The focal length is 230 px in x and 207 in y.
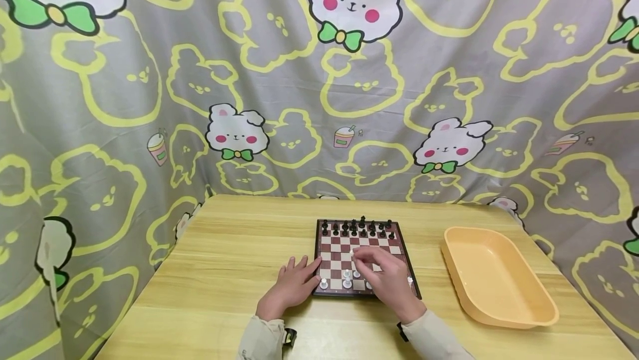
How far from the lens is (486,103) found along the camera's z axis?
0.59m

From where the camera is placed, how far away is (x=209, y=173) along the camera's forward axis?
77.0 centimetres

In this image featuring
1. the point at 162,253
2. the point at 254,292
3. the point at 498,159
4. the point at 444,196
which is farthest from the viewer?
the point at 444,196

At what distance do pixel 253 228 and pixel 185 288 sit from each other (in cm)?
22.4

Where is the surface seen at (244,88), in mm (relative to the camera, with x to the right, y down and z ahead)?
(-184, -252, 570)

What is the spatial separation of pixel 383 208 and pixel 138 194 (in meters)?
0.67

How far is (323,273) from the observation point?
547mm

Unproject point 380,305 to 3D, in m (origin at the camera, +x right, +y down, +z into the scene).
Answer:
(0.130, 0.296, 0.497)

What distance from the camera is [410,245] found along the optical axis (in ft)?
2.09

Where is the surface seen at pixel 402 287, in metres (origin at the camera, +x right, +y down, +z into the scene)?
(0.142, 0.202, 0.398)

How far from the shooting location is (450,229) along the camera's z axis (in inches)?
23.04

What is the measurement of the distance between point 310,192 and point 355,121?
0.30 m

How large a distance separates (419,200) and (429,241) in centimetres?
18.3

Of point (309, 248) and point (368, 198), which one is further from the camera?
point (368, 198)

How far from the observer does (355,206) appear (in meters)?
0.79

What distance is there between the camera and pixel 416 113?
0.60 m

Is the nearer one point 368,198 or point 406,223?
point 406,223

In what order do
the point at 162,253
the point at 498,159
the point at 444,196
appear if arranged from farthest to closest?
the point at 444,196
the point at 498,159
the point at 162,253

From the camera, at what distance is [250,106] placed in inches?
23.56

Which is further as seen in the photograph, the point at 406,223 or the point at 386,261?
the point at 406,223

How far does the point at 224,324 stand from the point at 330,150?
51.9 centimetres

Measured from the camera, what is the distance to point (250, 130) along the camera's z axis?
0.64m

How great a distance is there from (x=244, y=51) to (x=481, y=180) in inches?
29.80
